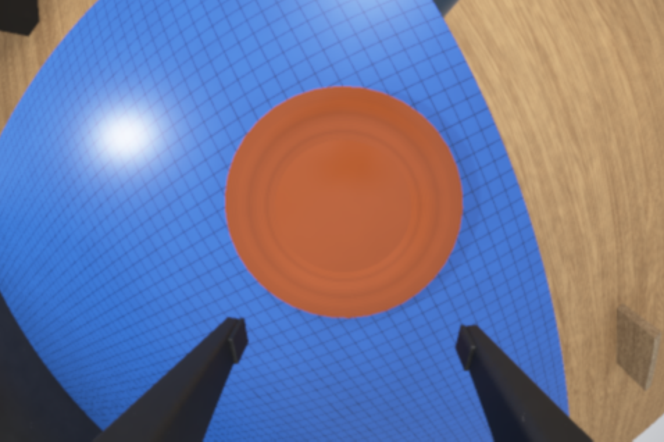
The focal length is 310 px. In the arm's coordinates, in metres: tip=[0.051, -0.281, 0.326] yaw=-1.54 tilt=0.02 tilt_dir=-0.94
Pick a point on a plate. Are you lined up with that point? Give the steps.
Plate: at (343, 202)
Going straight down, the gripper lands at: (352, 205)
Error right in the image ≈ -0.009 m
Error up in the image ≈ 0.003 m
Image right, in the arm's axes = (cos(yaw), sin(yaw)) = (cos(-1.54), sin(-1.54)) = (0.031, -1.000)
Image up, in the arm's axes = (-sin(yaw), cos(yaw)) = (1.000, 0.031)
Move = error right · image right + error up · image up = -0.009 · (0.031, -1.000) + 0.003 · (1.000, 0.031) = (0.003, 0.009) m
Goal = tip + move = (0.051, -0.281) + (0.003, 0.009) = (0.054, -0.272) m
Length of the move = √(0.003² + 0.009²) = 0.009 m
Lined up (within 0.02 m)? 0.009 < 0.02, so yes
